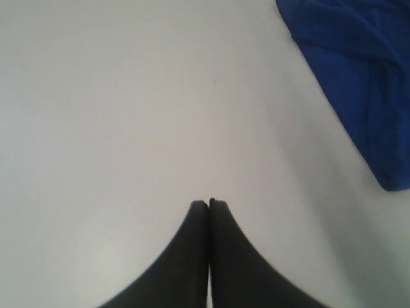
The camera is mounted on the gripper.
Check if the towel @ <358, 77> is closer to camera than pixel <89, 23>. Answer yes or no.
Yes
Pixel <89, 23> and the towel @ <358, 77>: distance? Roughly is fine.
40 cm
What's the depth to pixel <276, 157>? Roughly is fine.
39 cm
